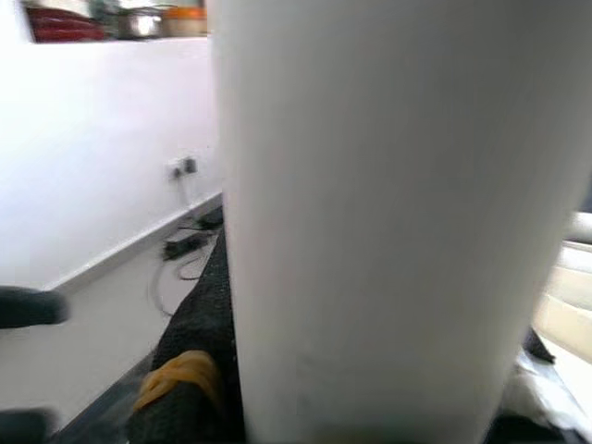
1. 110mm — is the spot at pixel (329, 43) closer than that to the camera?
yes
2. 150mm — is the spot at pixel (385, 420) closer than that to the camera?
yes
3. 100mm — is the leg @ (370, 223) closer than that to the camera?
yes
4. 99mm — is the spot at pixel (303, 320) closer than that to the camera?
yes
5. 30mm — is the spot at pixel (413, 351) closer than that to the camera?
no
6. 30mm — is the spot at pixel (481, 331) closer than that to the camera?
no
